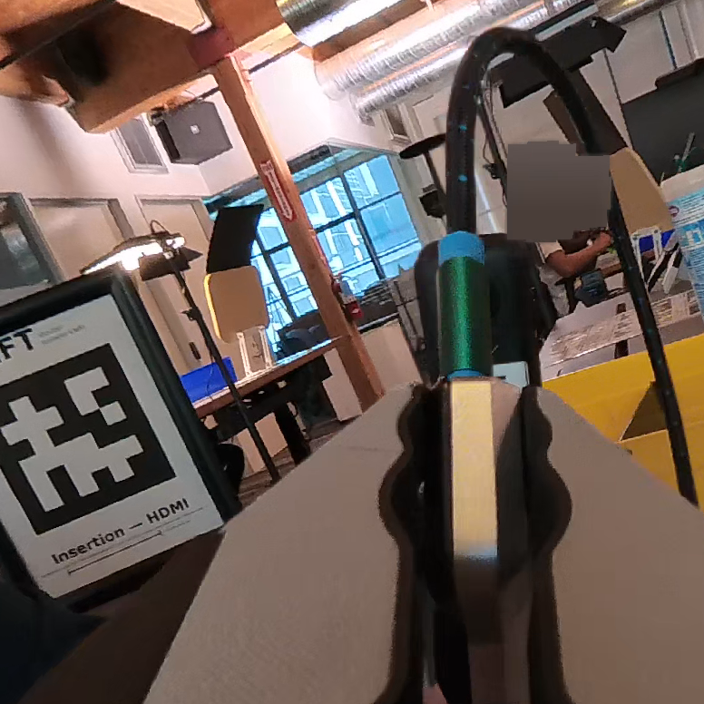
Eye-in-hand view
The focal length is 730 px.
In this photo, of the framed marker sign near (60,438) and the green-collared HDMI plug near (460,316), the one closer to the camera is the green-collared HDMI plug.
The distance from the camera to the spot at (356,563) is 9 cm.
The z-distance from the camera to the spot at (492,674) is 11 cm.
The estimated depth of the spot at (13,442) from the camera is 80 cm.
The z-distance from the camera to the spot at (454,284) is 13 cm.
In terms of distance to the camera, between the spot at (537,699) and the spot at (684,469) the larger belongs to the spot at (684,469).
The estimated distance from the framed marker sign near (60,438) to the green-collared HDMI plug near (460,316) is 74 cm.
